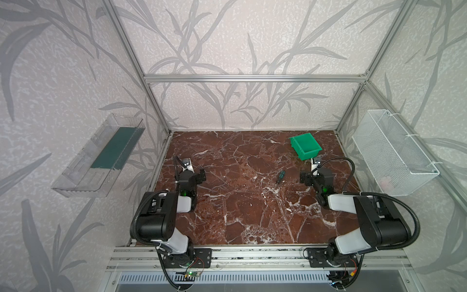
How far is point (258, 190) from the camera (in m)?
0.958
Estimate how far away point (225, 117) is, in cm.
120.1
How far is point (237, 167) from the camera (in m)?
1.051
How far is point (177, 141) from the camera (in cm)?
118.3
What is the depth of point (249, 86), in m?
1.032
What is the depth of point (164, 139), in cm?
125.1
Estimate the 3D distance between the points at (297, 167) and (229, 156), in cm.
41.4
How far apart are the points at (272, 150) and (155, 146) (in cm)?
73.7
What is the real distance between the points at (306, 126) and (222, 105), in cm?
61.0
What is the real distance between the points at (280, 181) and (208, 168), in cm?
41.6
